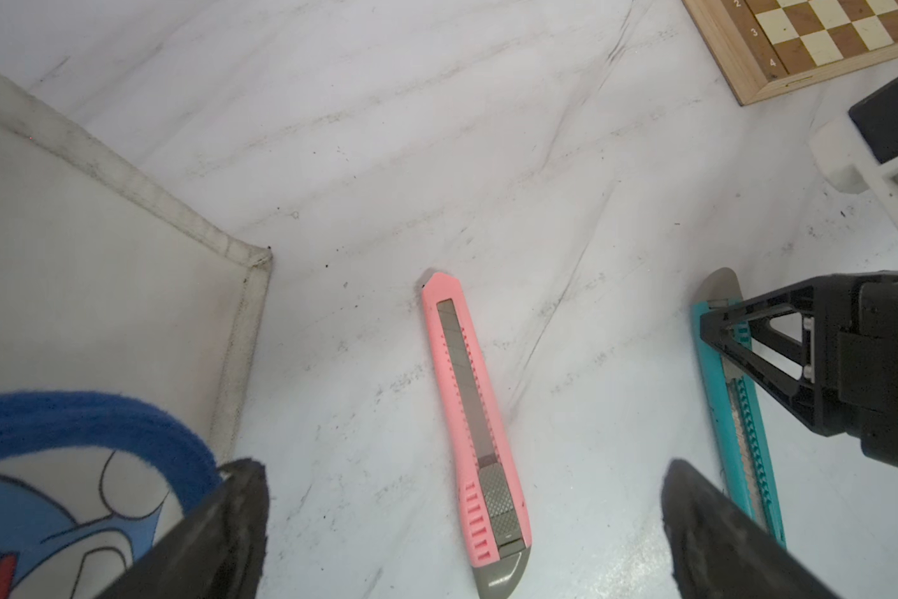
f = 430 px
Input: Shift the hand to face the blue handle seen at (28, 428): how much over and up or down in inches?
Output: 3.7 inches left, 0.5 inches up
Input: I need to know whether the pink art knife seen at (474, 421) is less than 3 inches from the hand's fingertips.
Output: No
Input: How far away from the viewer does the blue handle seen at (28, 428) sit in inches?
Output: About 3.6 inches
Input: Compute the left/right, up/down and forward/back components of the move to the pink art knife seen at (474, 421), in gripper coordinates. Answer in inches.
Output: 0.1 inches right, 3.9 inches down, 4.2 inches forward
